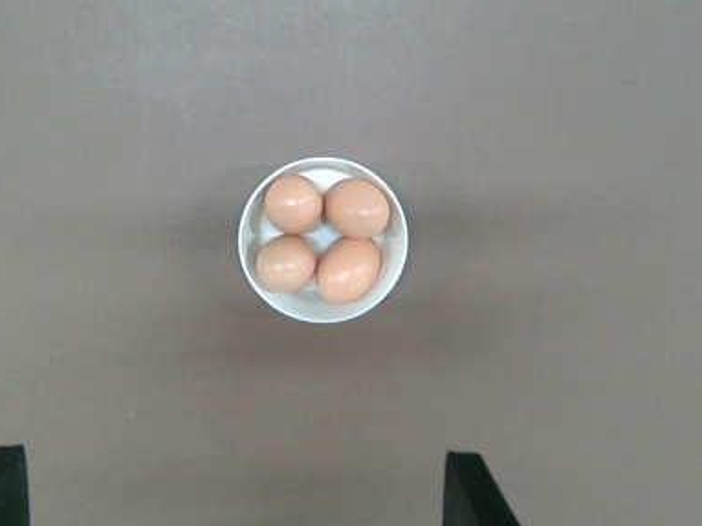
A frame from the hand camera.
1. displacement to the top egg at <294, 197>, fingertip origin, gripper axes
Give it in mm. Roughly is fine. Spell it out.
Eighteen millimetres right, twenty-nine millimetres up and three hundred thirty-three millimetres forward
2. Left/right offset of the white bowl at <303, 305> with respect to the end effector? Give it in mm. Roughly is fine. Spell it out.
Twenty-five millimetres right
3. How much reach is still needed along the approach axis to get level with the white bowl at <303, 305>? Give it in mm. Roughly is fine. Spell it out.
Three hundred forty-seven millimetres
